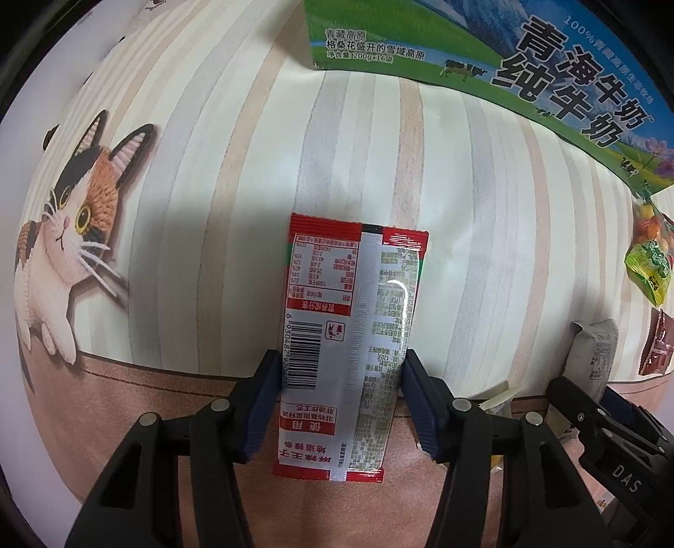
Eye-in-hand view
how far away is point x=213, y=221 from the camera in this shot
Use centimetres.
about 11 centimetres

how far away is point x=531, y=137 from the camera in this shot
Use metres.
about 0.13 metres

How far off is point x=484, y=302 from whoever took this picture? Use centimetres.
about 13 centimetres

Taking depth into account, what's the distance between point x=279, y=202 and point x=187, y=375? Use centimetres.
about 10 centimetres

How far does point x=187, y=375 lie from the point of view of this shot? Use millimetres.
about 116 millimetres

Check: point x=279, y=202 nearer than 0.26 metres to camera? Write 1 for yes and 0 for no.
1

